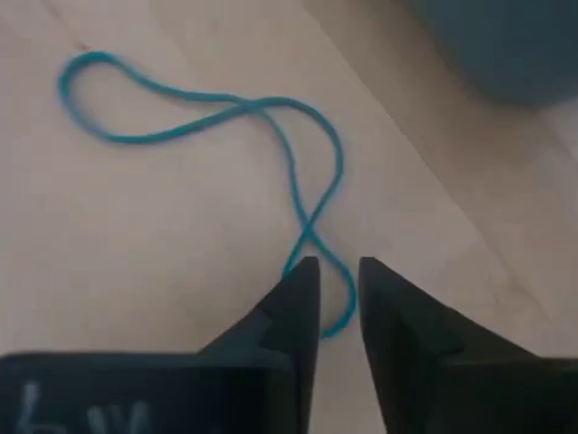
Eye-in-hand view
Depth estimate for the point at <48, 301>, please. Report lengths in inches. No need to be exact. The point at <48, 301> sits about 5 in away.
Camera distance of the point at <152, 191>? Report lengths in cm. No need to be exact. Its depth is about 13 cm.
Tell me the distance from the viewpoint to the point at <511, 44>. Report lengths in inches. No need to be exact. About 4 in from the camera.
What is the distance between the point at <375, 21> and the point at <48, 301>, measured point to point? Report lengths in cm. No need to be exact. Around 15 cm.
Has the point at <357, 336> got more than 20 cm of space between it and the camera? No.
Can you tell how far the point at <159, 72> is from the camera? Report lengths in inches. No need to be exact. Depth: 5 in.
